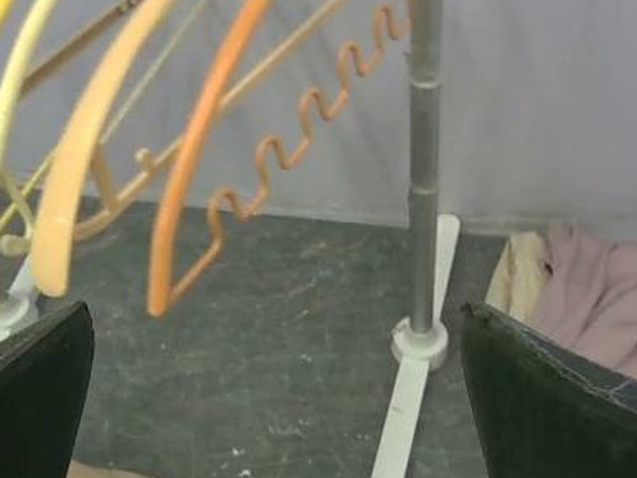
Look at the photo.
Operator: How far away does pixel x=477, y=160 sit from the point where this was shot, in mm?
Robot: 755 millimetres
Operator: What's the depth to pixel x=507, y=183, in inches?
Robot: 30.4 inches
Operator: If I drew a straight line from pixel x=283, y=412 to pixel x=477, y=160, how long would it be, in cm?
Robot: 36.0 centimetres
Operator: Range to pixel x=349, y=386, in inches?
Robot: 26.8 inches
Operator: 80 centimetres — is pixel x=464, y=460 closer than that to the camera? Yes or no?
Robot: yes
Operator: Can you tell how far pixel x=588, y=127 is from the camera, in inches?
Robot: 27.6 inches
